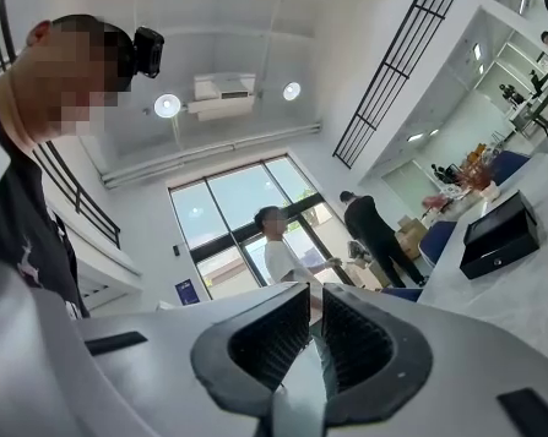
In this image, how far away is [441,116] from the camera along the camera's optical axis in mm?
3612

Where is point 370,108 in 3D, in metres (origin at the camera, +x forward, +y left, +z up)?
(3.647, -2.307, 2.713)

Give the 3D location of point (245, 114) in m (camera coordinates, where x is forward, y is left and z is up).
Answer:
(4.673, 0.862, 2.816)

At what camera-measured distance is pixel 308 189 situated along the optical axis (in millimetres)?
5072

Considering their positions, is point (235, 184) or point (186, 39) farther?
point (235, 184)

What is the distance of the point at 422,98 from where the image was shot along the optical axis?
2577 mm

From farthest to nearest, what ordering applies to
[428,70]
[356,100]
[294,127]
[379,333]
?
[294,127]
[356,100]
[428,70]
[379,333]

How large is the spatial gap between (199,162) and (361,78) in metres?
4.542

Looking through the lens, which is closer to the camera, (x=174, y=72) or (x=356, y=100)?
(x=174, y=72)

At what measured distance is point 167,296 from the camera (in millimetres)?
3211

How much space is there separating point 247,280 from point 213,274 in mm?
694

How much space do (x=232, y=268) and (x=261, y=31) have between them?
5.146 m

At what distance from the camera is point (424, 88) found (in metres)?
2.386

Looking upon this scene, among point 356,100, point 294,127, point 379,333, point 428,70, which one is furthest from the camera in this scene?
point 294,127

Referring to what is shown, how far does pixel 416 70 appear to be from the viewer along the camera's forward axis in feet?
7.576

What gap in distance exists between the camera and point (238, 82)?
366.8cm

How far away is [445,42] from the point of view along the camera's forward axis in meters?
1.519

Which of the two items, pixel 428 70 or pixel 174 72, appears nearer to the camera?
pixel 428 70

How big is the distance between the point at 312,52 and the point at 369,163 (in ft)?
11.441

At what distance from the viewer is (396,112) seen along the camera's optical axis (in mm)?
3176

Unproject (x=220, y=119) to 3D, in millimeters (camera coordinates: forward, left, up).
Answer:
(4349, 1453, 2466)

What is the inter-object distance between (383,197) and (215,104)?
508.1cm

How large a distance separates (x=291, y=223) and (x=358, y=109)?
11.219 feet
